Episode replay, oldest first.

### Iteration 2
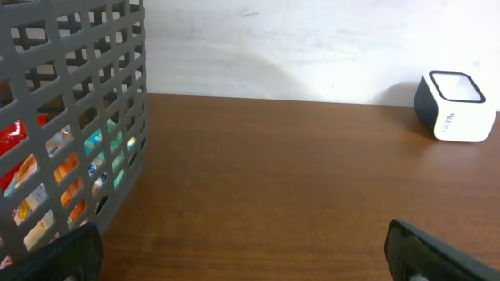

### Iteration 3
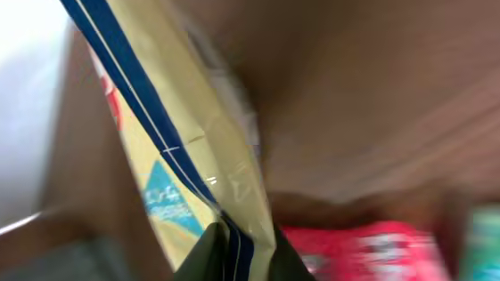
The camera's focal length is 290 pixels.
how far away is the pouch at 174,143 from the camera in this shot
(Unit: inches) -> approximately 2.9 inches
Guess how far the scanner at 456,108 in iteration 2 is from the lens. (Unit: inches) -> approximately 18.5 inches
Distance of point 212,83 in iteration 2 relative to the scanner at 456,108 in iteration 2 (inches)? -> approximately 17.9 inches
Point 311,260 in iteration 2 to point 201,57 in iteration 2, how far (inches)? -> approximately 18.1 inches
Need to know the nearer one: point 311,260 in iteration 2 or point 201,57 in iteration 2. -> point 311,260 in iteration 2
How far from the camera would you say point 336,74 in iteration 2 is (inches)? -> approximately 23.7 inches
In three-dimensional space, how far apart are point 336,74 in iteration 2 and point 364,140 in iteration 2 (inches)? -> approximately 7.1 inches
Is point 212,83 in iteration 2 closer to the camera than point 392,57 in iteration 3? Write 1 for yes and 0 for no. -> 0
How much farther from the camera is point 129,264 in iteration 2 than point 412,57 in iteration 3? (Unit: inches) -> 4.0 inches
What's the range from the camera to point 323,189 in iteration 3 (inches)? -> approximately 9.2 inches
